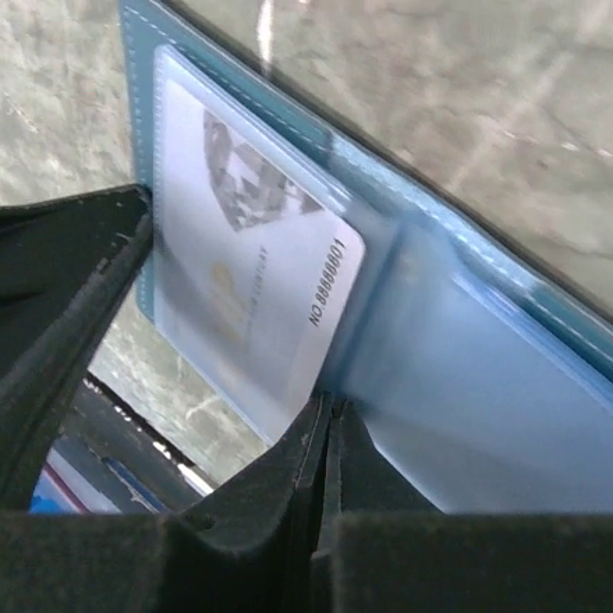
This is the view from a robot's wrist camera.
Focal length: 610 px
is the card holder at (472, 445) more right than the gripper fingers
yes
